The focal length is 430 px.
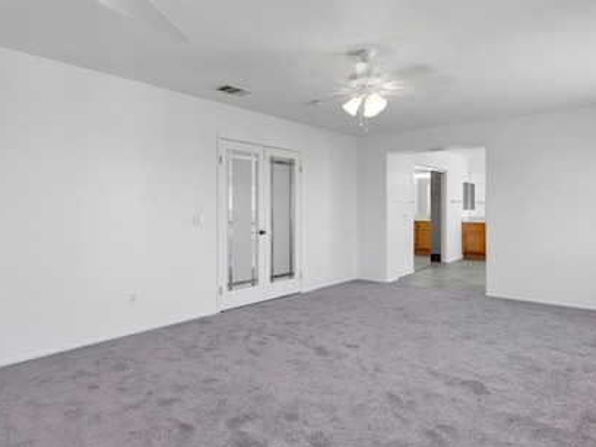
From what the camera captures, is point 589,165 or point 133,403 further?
point 589,165

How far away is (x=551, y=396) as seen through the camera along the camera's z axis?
3.07 meters

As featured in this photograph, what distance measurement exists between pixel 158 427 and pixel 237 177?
3350 millimetres

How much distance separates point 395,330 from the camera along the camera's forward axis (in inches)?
178

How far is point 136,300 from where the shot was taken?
4.22 meters

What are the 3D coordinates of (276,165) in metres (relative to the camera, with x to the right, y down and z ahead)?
(-0.32, -0.82, 5.90)

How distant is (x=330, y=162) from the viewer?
6.87m

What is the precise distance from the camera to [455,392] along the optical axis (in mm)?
3077

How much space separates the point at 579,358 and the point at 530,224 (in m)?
2.51

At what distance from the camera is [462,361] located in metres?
3.68

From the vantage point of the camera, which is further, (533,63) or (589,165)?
(589,165)

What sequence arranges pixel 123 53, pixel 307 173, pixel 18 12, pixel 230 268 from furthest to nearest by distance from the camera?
1. pixel 307 173
2. pixel 230 268
3. pixel 123 53
4. pixel 18 12

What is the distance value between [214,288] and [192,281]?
13.8 inches

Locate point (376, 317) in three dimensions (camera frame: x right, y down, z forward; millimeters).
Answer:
(870, 1065, 5009)

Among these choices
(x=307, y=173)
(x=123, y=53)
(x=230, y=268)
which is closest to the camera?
(x=123, y=53)

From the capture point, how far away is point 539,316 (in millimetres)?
5198

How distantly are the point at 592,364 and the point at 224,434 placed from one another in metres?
3.04

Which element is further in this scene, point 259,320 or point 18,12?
point 259,320

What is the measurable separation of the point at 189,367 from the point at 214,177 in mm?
2345

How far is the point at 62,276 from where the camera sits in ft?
11.9

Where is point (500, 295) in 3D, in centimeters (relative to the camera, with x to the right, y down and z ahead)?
(276, 98, 619)

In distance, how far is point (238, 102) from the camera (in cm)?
503

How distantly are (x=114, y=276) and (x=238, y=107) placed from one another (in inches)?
100
